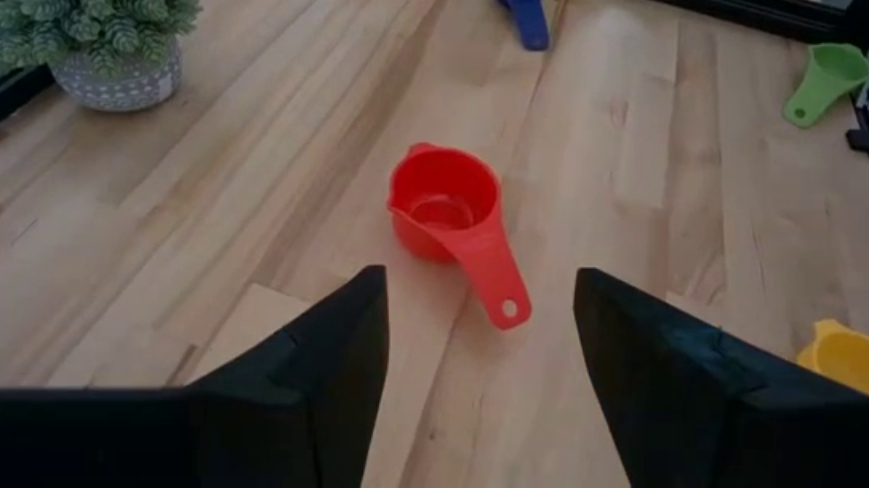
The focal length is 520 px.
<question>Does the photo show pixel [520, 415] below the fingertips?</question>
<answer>Yes.</answer>
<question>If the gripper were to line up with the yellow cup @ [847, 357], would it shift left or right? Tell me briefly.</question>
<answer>My answer: right.</answer>
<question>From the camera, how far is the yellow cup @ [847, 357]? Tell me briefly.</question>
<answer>Around 340 mm.</answer>
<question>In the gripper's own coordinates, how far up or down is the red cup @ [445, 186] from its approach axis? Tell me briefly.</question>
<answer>It's 67 mm down in the gripper's frame.</answer>
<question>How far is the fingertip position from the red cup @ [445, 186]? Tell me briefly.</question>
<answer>approx 291 mm</answer>
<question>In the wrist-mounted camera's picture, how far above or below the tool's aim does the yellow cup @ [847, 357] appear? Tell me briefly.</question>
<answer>155 mm down relative to the gripper axis.</answer>
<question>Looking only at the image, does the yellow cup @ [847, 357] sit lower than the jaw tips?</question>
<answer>Yes.</answer>
